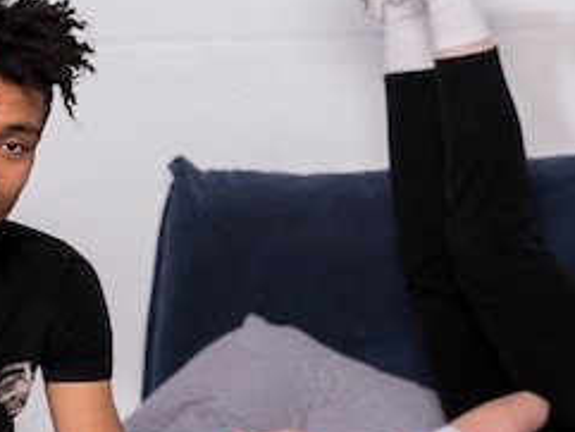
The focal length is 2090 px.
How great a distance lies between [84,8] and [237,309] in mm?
778

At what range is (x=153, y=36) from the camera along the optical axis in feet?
13.1

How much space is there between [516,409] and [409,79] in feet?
1.93

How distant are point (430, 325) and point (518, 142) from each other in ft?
1.09

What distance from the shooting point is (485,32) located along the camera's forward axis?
10.9 feet

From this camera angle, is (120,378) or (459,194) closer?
(459,194)

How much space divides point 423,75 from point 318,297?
422 mm

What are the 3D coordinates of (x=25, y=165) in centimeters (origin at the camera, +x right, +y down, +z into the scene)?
(-25, -5, 204)

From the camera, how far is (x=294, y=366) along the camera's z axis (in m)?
3.38

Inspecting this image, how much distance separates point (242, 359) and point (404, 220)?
1.13 feet

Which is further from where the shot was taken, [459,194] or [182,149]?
[182,149]

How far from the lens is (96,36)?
13.2ft

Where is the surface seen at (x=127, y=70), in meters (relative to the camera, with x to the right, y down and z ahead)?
(-0.30, -0.28, 4.00)

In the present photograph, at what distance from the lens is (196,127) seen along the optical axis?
3960mm

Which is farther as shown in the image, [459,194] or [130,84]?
[130,84]

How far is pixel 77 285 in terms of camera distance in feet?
7.18

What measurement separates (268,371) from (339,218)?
338 mm

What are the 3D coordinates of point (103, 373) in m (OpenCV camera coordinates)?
(-0.19, 0.16, 2.18)

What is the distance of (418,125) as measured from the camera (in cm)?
338

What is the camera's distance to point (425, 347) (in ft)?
11.1

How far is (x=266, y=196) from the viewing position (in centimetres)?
362
